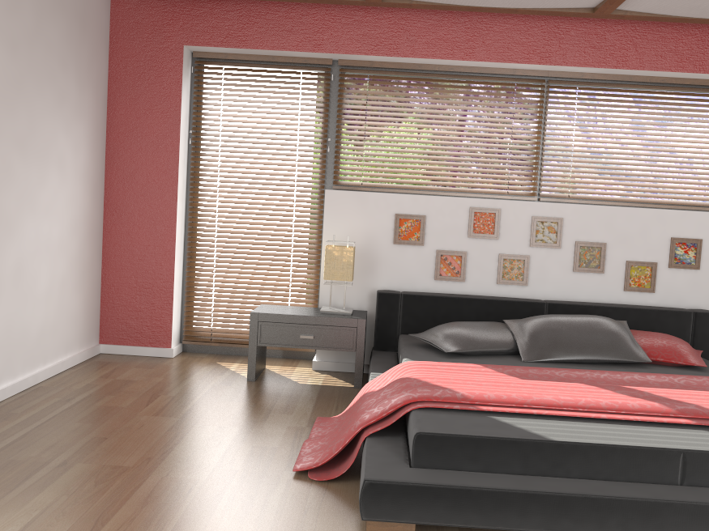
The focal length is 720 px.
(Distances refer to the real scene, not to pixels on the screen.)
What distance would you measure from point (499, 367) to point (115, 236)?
2.80 meters

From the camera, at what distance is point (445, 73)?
194 inches

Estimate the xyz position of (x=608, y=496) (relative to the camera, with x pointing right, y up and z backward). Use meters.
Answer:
(0.82, -0.75, -2.31)

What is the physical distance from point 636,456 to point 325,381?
233 cm

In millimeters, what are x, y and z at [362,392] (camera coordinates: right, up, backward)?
(39, -616, -3467)

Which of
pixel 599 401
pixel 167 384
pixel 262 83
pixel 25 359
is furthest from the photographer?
pixel 262 83

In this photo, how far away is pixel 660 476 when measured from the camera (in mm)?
2445

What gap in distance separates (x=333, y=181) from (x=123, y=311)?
1.69 metres

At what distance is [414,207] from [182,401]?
1.92 metres

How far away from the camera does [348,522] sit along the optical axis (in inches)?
96.1

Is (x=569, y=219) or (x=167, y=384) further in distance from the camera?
(x=569, y=219)

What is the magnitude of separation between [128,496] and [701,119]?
14.4 feet

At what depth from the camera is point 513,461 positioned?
246 centimetres

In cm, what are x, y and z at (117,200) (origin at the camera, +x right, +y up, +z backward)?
(-160, 44, -487)

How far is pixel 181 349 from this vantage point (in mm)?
5102

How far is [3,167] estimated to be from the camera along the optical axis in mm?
3572

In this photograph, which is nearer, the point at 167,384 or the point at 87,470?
the point at 87,470

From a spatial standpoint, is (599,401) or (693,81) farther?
(693,81)

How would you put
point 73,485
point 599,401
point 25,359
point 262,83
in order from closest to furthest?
1. point 73,485
2. point 599,401
3. point 25,359
4. point 262,83

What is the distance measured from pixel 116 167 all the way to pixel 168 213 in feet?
1.51

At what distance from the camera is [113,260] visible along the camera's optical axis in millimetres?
4902

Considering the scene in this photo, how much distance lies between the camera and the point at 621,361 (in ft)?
12.7

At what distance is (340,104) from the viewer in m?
4.99
